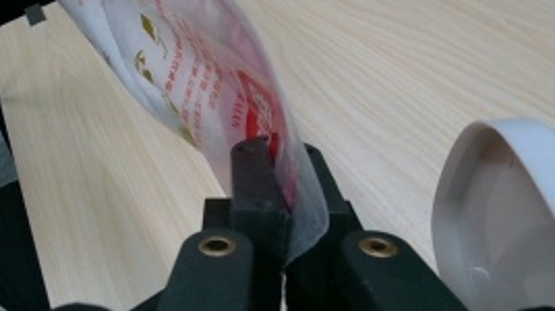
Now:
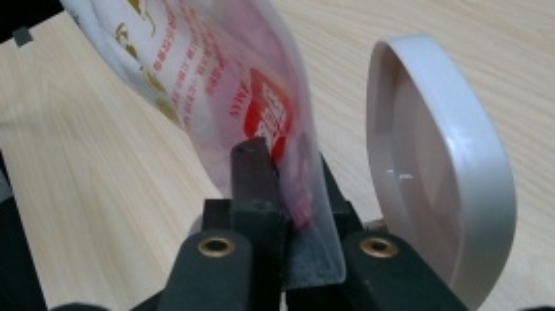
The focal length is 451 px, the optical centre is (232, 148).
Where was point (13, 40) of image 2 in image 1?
[25, 18]
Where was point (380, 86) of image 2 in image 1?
[462, 156]
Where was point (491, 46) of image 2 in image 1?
[536, 74]
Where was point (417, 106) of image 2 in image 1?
[506, 188]
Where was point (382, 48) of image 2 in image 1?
[479, 124]
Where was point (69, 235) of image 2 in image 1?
[79, 240]
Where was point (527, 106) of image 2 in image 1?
out of view
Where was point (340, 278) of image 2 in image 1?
on the gripper
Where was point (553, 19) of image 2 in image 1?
out of view
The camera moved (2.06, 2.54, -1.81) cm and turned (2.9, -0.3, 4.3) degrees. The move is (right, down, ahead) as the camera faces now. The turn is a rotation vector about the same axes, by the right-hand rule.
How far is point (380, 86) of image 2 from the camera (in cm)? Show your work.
Match in image 1: (462, 156)
Lens distortion: small
Corrected for the turn = (462, 156) rotated by (-2.9, 0.3, -4.3) degrees = (466, 161)
Disparity in x = 466 - 380 = 86 px
Pixels from centre = 466 - 232 = 234 px
Depth = (focal length * move right - pixels from centre * move ahead) / disparity = (451 * 2.06 - 234 * (-1.81)) / 86 = (929.06 - (-423.54)) / 86 = 1352.6 / 86 = 15.7 cm
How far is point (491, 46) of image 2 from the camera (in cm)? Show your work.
Match in image 1: (536, 74)
Lens distortion: small
Corrected for the turn = (536, 74) rotated by (-2.9, 0.3, -4.3) degrees = (531, 75)
Disparity in x = 531 - 491 = 40 px
Pixels from centre = 531 - 232 = 299 px
Depth = (focal length * move right - pixels from centre * move ahead) / disparity = (451 * 2.06 - 299 * (-1.81)) / 40 = (929.06 - (-541.19)) / 40 = 1470.25 / 40 = 36.8 cm
